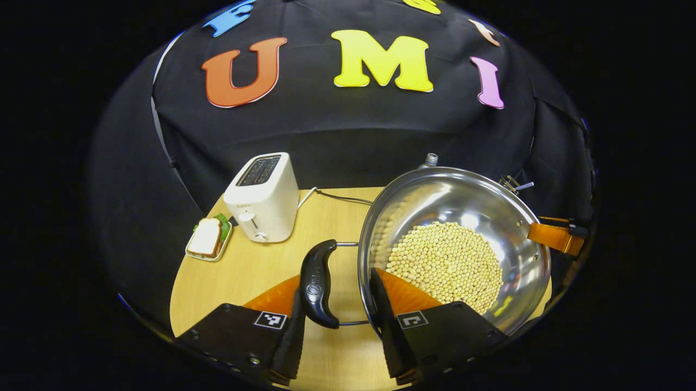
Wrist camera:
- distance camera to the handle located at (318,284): 105mm
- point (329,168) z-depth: 542mm
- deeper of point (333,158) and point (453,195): point (333,158)
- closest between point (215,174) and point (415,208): point (415,208)
